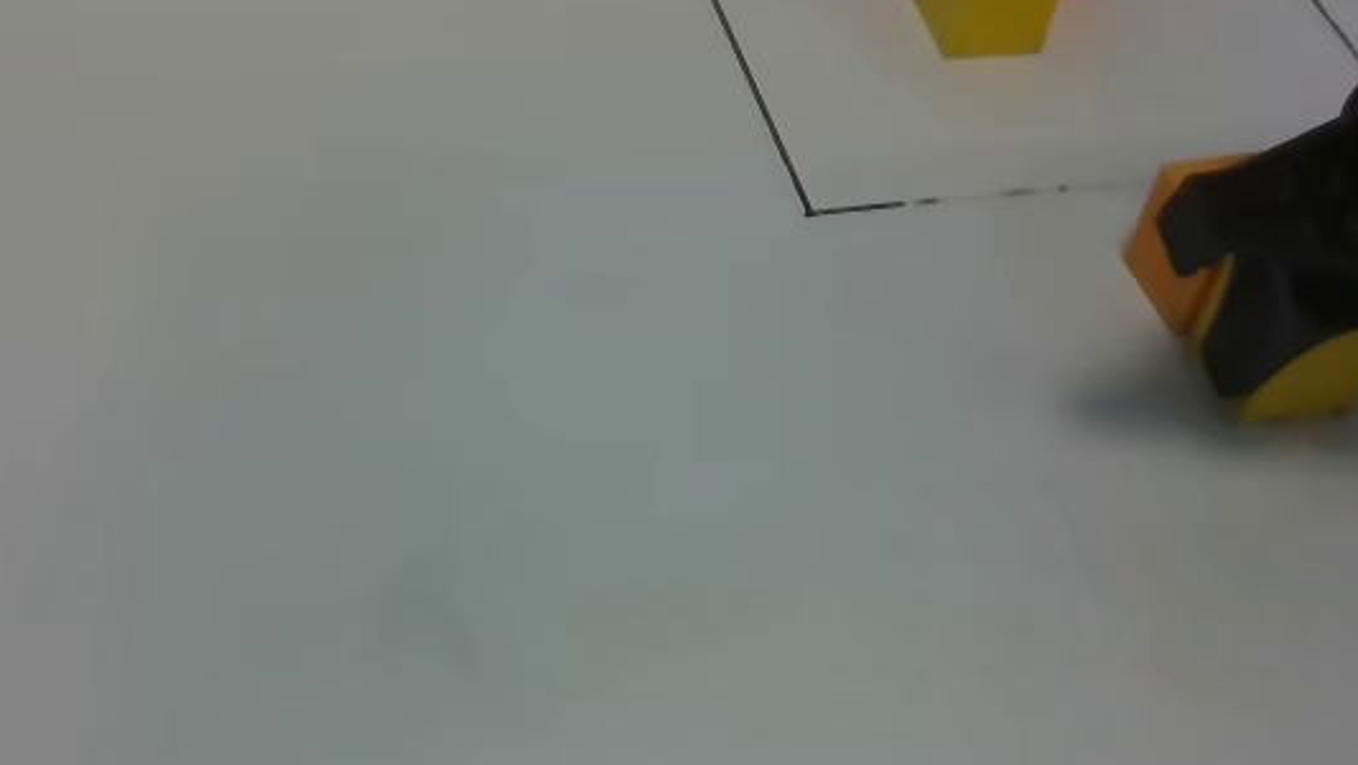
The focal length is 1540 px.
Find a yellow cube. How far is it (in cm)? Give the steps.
Location: (977, 11)
Edges: (921, 15), (1053, 15)
Size in pixels = 1053 - 921 = 132 px
Real size: about 5.2 cm
Depth = focal length * real size / size in pixels = 1540 * 5.2 / 132 = 60.7 cm
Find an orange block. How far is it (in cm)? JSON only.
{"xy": [1173, 297], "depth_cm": 51.8}
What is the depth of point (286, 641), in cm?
42.7
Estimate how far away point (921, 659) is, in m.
0.435
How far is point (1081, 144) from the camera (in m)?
0.584
